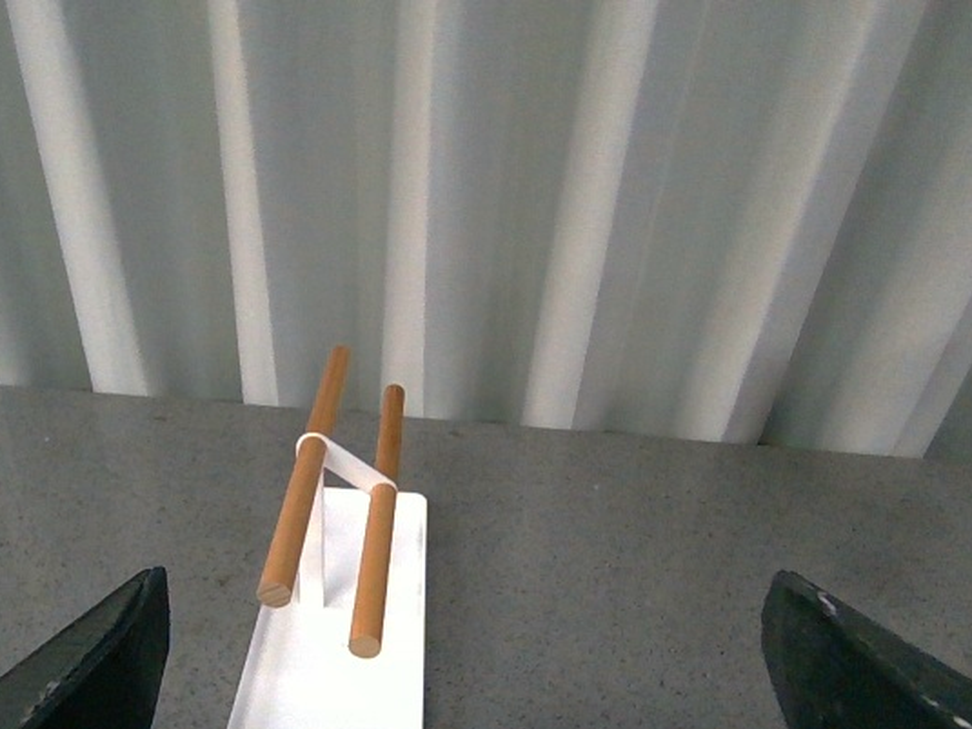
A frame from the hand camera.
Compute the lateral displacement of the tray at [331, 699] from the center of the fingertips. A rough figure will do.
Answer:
0.04 meters to the left
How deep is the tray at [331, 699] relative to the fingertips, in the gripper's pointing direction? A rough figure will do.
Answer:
About 0.22 meters
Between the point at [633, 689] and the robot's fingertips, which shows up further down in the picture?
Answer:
The point at [633, 689]
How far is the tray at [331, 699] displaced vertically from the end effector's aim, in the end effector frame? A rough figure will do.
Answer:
0.27 meters down
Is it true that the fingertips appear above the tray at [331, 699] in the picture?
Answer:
Yes
